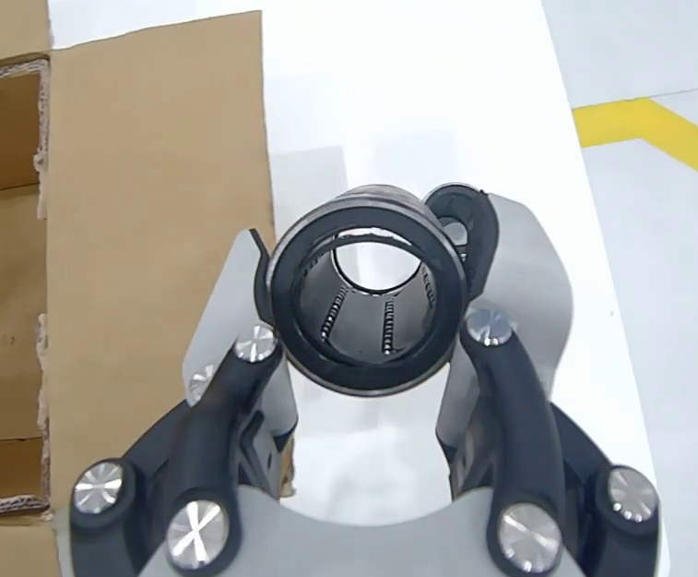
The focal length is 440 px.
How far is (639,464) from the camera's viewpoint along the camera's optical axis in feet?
1.061

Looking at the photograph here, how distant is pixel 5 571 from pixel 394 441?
0.236 meters

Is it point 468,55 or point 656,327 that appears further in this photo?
point 656,327

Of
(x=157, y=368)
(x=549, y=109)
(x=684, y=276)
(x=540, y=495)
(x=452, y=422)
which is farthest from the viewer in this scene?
(x=684, y=276)

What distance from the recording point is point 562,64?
0.936 metres

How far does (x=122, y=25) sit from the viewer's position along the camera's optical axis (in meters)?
0.418

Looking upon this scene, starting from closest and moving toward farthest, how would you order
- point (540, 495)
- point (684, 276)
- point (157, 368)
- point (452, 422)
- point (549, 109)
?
1. point (540, 495)
2. point (452, 422)
3. point (157, 368)
4. point (549, 109)
5. point (684, 276)

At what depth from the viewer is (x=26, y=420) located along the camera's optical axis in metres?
0.383

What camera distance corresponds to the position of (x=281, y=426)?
9.7 cm

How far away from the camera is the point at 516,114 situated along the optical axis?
353mm

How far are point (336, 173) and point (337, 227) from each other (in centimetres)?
28.4

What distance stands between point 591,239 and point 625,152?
0.746 m

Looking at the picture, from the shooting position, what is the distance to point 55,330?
8.76 inches

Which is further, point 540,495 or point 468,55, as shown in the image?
point 468,55

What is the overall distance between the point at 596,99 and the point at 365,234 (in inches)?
42.36

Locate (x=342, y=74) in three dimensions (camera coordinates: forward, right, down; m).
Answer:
(0.380, -0.008, -0.194)

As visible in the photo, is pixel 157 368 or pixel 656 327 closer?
pixel 157 368

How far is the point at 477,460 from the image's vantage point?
79mm

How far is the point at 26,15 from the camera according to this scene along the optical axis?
233mm

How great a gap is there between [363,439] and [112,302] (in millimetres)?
216

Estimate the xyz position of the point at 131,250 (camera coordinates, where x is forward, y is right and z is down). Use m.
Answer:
(0.216, -0.104, -0.018)

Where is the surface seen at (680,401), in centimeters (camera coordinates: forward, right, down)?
(83.7, 66.5, 23.3)

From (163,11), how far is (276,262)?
441mm
